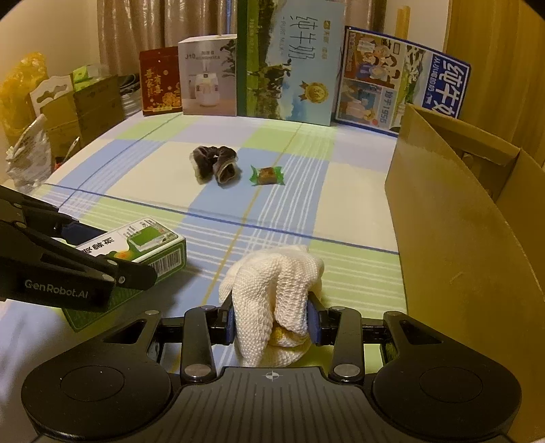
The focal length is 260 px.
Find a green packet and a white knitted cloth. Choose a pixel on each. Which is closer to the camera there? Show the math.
Green packet: at (265, 176), depth ≈ 31.5 cm
White knitted cloth: at (269, 283), depth ≈ 11.5 cm
Comparison: 11.5 < 31.5
Answer: white knitted cloth
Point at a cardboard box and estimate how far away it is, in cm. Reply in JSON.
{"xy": [466, 199], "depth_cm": 12.3}
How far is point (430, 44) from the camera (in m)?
0.44
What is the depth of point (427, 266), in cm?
17.1
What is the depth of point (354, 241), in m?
0.26
